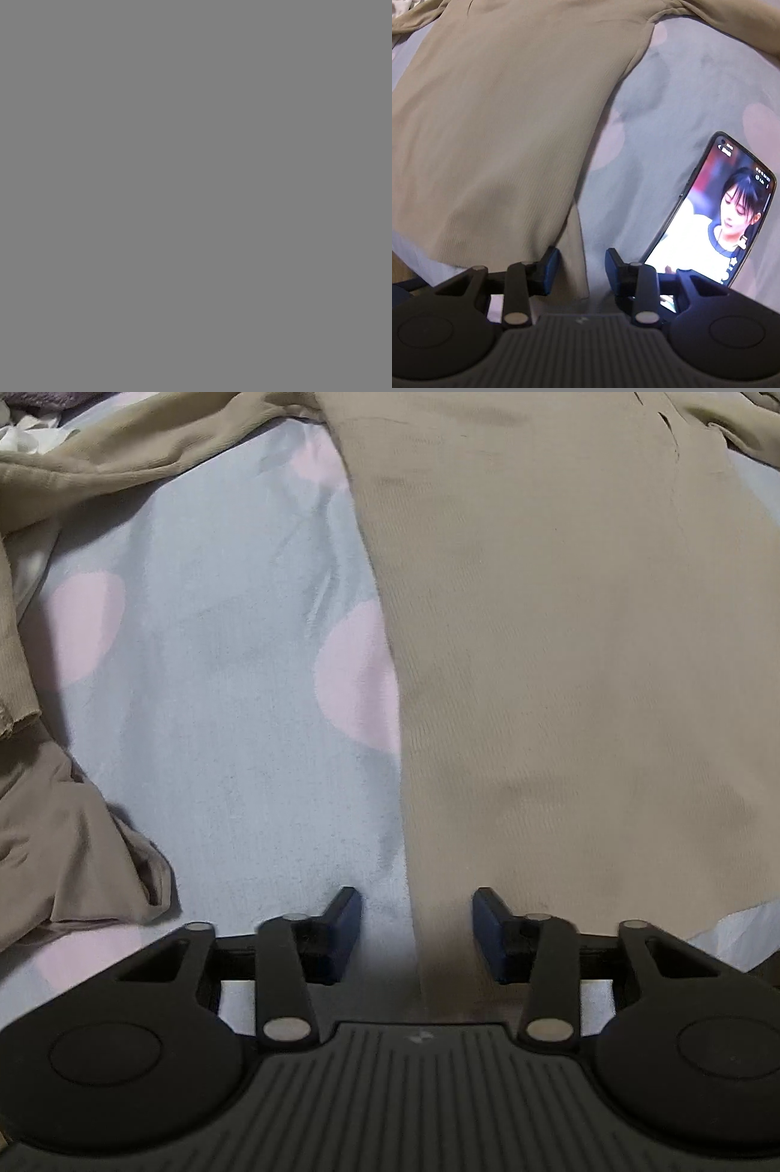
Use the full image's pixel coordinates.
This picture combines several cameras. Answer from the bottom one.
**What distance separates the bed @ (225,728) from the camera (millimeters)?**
I'd estimate 182 mm.

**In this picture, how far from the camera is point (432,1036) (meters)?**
Maybe 0.060 m.

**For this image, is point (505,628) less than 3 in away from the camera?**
no

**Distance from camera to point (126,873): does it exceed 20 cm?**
no

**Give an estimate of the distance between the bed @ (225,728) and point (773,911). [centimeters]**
The distance is about 29.5 cm.

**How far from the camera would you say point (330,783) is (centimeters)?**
About 17.6 cm.

